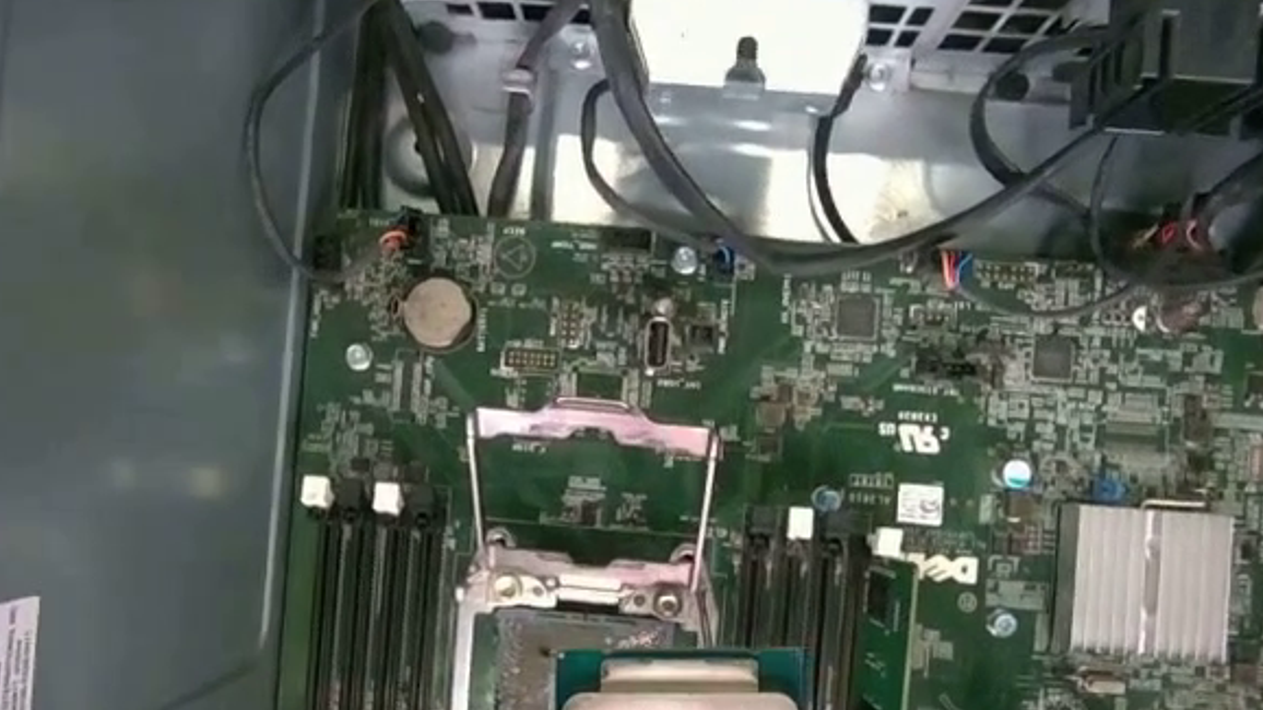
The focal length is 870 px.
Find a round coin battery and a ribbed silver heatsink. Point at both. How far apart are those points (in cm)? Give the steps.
Round coin battery: pixel (435, 311), depth ≈ 25.2 cm
Ribbed silver heatsink: pixel (1143, 582), depth ≈ 23.8 cm
Offset in the image plane ≈ 21.3 cm
Depth offset = 25.2 - 23.8 = 1.4 cm
Straight-line distance = sqrt(offset in the image plane^2 + depth offset^2) = sqrt(21.3^2 + 1.4^2) = 21.3 cm
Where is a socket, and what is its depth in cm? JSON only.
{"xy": [525, 671], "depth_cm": 25.0}
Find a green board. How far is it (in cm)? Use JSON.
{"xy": [921, 381], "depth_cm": 25.4}
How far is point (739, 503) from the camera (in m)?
0.25
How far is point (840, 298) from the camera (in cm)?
25.5
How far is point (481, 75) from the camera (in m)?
0.28
